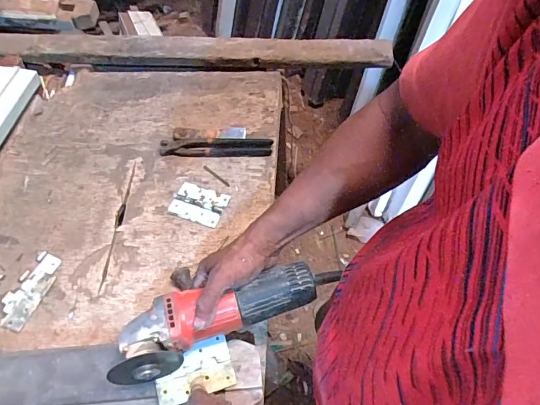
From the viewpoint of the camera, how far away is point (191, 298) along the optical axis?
1.589ft

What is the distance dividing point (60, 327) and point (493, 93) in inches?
25.34

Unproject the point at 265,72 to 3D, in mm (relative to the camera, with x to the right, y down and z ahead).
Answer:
(-11, -296, 910)

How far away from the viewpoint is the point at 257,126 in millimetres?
828

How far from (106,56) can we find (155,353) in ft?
2.461

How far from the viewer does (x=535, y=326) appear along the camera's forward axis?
6.60 inches

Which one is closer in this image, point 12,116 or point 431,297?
point 431,297

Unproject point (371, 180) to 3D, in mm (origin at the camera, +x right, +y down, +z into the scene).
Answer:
(110, -24, 433)

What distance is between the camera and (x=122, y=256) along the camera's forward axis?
2.223 ft

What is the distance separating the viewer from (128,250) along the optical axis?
0.683 meters

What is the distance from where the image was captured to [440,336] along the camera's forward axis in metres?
0.227

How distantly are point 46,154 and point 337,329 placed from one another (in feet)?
2.268

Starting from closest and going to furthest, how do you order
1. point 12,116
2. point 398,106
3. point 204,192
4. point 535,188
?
point 535,188
point 398,106
point 204,192
point 12,116

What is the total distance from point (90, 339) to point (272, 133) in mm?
488

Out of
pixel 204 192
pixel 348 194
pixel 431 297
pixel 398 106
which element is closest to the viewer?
pixel 431 297

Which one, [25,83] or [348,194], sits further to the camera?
[25,83]

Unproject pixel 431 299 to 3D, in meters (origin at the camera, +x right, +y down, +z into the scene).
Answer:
(0.097, 0.058, 0.238)

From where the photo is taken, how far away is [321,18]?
1348 millimetres

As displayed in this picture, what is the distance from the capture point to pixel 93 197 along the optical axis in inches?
29.34

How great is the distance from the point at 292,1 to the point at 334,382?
4.335 ft

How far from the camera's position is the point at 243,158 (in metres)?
0.777

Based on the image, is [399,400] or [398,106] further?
[398,106]

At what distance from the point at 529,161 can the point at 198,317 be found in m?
0.378
